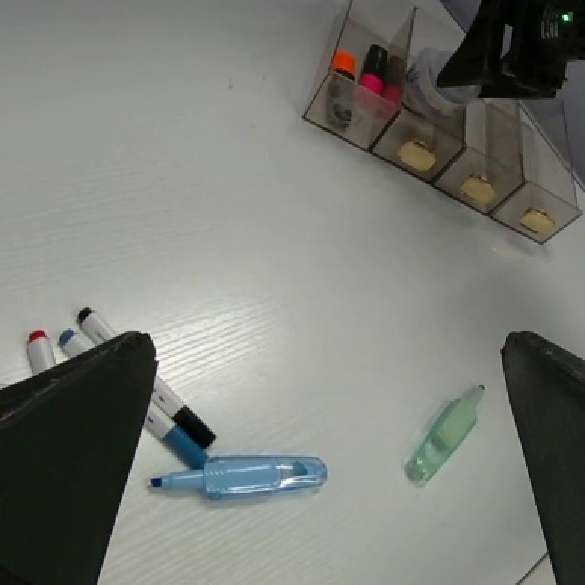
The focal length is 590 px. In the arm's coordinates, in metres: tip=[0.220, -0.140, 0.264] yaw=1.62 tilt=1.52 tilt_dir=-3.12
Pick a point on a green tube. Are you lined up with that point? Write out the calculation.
Green tube: pixel (445, 436)
Going straight down, the gripper lands at: (130, 542)
Offset right in the image ≈ 0.227 m
Offset up in the image ≈ 0.101 m
Image right, in the arm's axes = (cos(yaw), sin(yaw)) = (cos(1.62), sin(1.62)) = (-0.049, 0.999)
Image up, in the arm's axes = (-sin(yaw), cos(yaw)) = (-0.999, -0.049)
Move = offset right × image right + offset up × image up = 0.227 × (-0.049, 0.999) + 0.101 × (-0.999, -0.049) = (-0.112, 0.222) m
Goal = tip + move = (0.220, -0.140) + (-0.112, 0.222) = (0.108, 0.082) m
Length of the move = √((-0.112)² + 0.222²) = 0.249 m
Lined up (within 0.02 m)? 0.249 ≥ 0.02, so no
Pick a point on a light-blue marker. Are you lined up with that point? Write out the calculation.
Light-blue marker: pixel (242, 475)
Going straight down, the gripper lands at: (130, 542)
Offset right in the image ≈ 0.060 m
Offset up in the image ≈ 0.045 m
Image right, in the arm's axes = (cos(yaw), sin(yaw)) = (cos(1.62), sin(1.62)) = (-0.049, 0.999)
Image up, in the arm's axes = (-sin(yaw), cos(yaw)) = (-0.999, -0.049)
Move = offset right × image right + offset up × image up = 0.060 × (-0.049, 0.999) + 0.045 × (-0.999, -0.049) = (-0.048, 0.058) m
Goal = tip + move = (0.220, -0.140) + (-0.048, 0.058) = (0.172, -0.082) m
Length of the move = √((-0.048)² + 0.058²) = 0.075 m
Lined up (within 0.02 m)? 0.075 ≥ 0.02, so no
